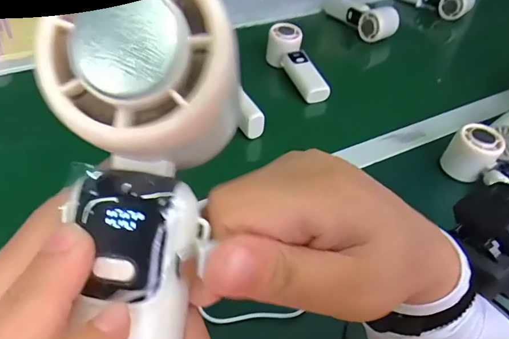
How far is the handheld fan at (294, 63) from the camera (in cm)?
65.4
